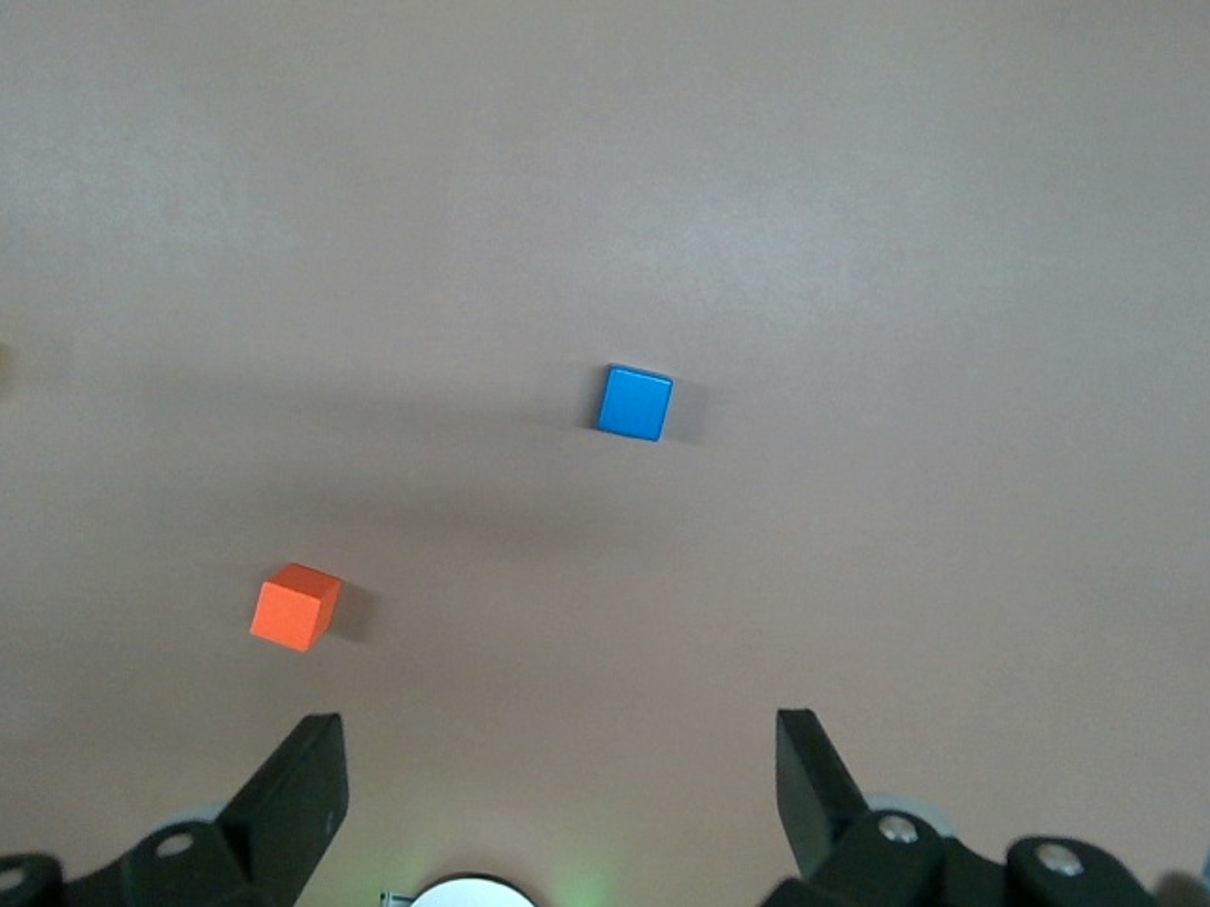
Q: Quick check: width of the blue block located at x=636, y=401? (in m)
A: Around 0.050 m
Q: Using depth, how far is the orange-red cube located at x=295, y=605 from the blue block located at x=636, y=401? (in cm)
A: Around 32.8 cm
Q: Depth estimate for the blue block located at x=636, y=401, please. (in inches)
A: Around 22.4 in
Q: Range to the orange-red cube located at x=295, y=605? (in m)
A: Around 0.603 m
